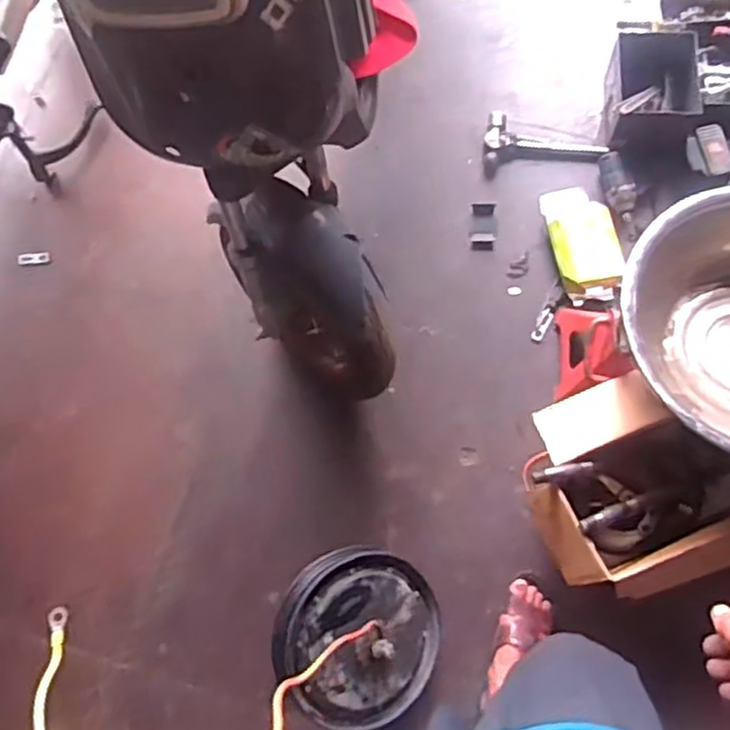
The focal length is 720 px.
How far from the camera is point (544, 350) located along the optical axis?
137.2cm

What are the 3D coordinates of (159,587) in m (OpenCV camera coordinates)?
(-0.401, 0.439, 1.560)

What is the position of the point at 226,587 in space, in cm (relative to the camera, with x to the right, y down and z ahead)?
(-26.2, 43.1, 151.4)

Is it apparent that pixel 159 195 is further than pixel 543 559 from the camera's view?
Yes

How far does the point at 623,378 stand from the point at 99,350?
1.115 metres

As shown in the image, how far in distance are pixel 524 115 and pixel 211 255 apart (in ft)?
2.374

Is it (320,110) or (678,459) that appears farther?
(678,459)

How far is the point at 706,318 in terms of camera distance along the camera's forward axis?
1.145m

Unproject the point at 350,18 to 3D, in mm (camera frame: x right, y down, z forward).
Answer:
(-18, -516, 1042)

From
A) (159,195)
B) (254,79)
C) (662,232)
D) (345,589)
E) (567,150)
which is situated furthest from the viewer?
(159,195)

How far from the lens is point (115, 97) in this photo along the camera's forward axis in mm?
825

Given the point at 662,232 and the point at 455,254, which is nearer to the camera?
the point at 662,232

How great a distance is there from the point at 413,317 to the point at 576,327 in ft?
1.049

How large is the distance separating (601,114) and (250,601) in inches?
47.70

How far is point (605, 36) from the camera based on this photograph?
4.777ft

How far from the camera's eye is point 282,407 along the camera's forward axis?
1490 millimetres

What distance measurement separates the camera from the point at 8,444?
66.14 inches

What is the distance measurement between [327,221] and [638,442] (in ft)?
2.063

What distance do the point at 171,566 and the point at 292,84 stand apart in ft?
3.575

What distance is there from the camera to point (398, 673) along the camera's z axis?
1232 millimetres

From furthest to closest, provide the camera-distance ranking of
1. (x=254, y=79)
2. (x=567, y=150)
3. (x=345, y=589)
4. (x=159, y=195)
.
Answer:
(x=159, y=195) → (x=567, y=150) → (x=345, y=589) → (x=254, y=79)

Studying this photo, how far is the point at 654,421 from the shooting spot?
1.192 meters

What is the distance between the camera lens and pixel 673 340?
3.753ft
